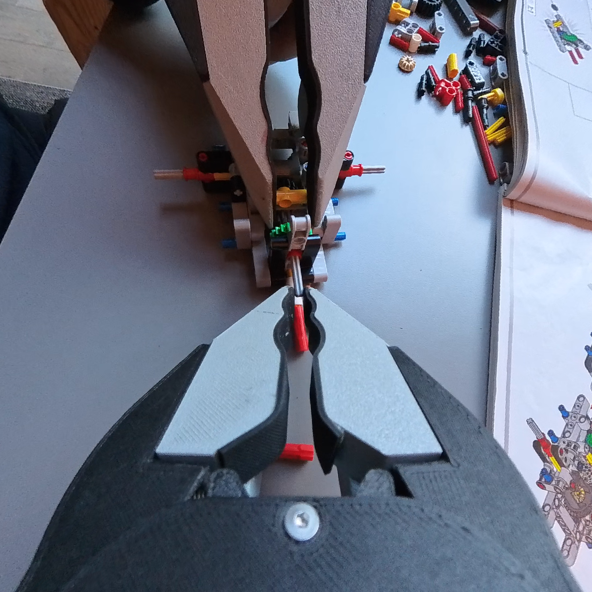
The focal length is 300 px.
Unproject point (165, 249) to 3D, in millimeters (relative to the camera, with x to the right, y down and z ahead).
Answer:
(-74, -25, 174)

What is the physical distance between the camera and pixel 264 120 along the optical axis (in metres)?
0.132

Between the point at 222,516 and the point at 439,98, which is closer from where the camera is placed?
the point at 222,516

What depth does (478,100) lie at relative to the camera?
23.0 centimetres

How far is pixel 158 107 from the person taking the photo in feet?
0.680

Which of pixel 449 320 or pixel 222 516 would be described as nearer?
pixel 222 516

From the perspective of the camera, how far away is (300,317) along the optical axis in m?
0.128

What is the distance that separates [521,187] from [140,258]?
0.236 m

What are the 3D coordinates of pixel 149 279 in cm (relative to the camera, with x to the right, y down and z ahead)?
(-8.1, -0.7, 16.7)

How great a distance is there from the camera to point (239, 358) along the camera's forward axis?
90 mm

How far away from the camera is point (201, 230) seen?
7.08 inches

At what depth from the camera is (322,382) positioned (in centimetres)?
8.0

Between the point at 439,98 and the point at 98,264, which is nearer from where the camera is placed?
the point at 98,264

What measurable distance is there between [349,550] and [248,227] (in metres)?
0.141

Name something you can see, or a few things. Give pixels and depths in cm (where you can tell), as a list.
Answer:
- small brick-built gearbox assembly (283, 229): 14.4 cm
- red sleeve (300, 326)

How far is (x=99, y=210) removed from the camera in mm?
178

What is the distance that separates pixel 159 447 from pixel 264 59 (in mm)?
142

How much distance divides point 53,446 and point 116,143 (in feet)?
0.575
